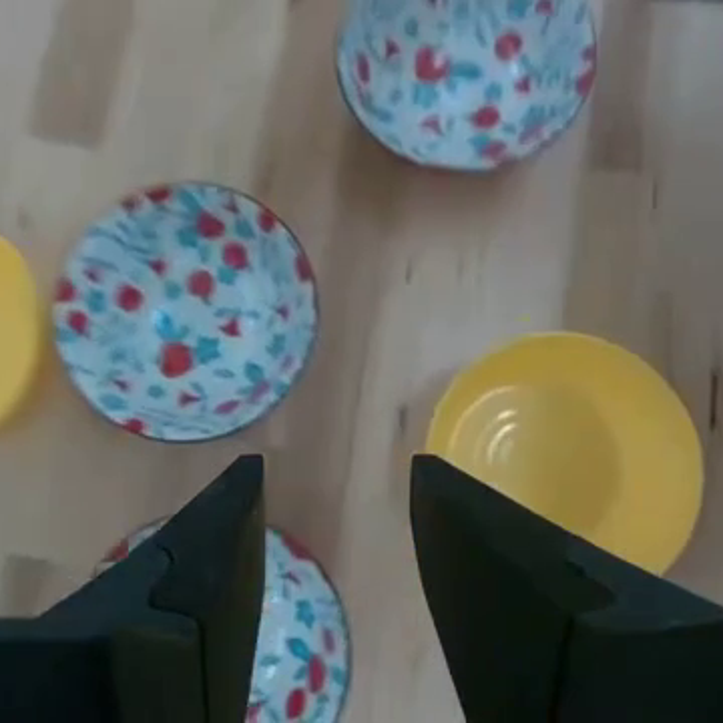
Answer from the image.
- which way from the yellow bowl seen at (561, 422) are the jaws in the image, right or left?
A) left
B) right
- A
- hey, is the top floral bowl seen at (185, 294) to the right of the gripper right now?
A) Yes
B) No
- B
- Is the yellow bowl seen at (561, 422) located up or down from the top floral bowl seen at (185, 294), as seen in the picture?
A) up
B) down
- B
